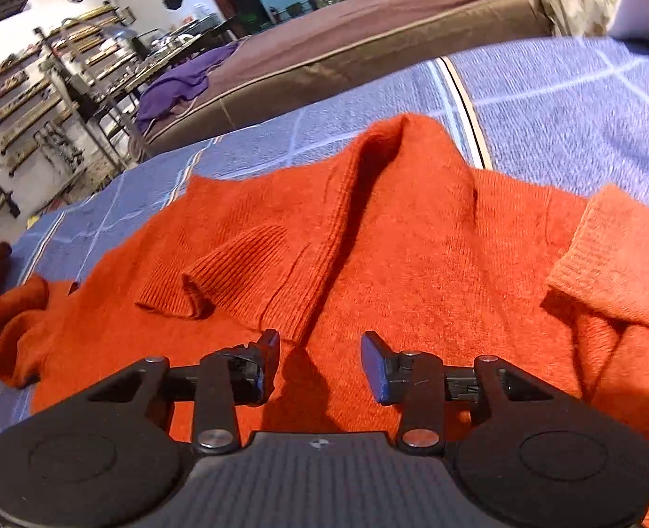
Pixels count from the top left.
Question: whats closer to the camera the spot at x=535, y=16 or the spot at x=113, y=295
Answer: The spot at x=113, y=295, I think.

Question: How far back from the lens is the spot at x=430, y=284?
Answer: It's roughly 15.8 cm from the lens.

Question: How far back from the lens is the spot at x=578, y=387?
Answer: Close to 10.6 cm.

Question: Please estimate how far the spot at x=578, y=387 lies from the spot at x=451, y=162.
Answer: Best guess: 14.1 cm.

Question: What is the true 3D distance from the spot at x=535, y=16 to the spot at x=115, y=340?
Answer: roughly 97.4 cm

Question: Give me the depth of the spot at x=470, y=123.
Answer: 24.1 cm or so.

